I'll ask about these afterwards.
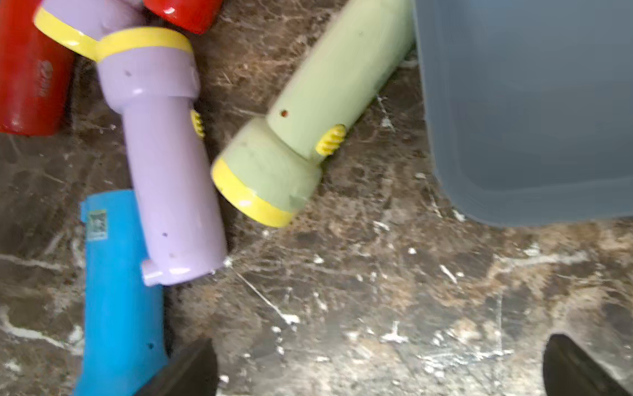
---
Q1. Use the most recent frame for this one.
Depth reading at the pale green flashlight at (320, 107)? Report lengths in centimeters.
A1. That's 16.9 centimetres.

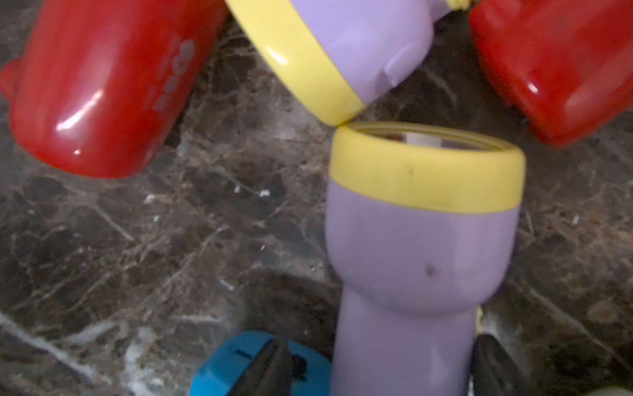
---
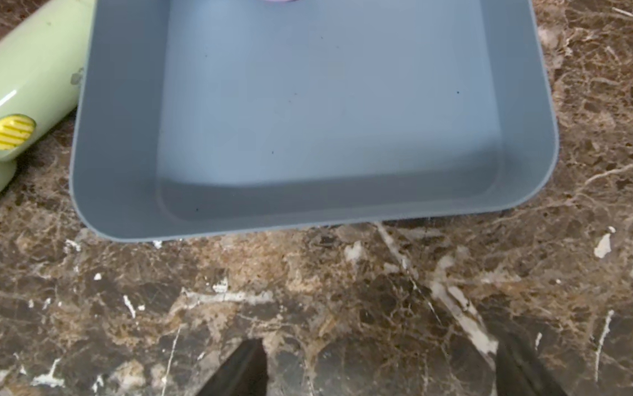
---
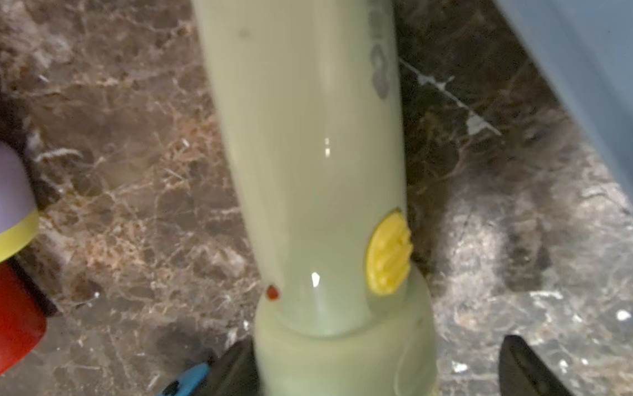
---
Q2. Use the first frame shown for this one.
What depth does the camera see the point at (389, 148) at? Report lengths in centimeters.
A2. Estimated at 19.4 centimetres.

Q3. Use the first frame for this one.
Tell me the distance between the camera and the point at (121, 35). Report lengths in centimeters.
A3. Roughly 19.7 centimetres.

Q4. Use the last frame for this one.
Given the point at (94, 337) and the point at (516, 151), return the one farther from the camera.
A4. Probably the point at (94, 337).

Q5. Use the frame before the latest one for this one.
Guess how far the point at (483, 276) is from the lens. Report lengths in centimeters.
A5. I'd estimate 16.3 centimetres.

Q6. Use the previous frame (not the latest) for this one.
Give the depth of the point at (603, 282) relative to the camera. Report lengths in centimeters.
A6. It's roughly 15.2 centimetres from the lens.

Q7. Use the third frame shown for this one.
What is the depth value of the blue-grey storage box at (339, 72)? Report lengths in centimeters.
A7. I'd estimate 18.7 centimetres.

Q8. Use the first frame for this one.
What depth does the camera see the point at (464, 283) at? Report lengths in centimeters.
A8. 18.5 centimetres, roughly.

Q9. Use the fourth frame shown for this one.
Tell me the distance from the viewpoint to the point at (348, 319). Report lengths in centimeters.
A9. 8.0 centimetres from the camera.

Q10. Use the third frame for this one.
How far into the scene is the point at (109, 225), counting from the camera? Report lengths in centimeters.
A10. Looks like 16.2 centimetres.

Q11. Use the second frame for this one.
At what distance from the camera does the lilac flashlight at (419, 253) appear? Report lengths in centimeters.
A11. Approximately 7.2 centimetres.

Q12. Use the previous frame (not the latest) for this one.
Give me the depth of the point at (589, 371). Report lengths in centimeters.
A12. About 15.0 centimetres from the camera.

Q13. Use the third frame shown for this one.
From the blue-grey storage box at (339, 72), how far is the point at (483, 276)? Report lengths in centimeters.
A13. Looks like 11.5 centimetres.

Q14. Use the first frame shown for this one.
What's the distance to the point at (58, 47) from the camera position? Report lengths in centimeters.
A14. That's 24.4 centimetres.

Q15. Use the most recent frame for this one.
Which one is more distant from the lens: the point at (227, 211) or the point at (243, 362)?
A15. The point at (227, 211).

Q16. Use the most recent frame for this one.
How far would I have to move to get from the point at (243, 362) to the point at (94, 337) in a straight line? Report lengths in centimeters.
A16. Somewhere around 14.3 centimetres.

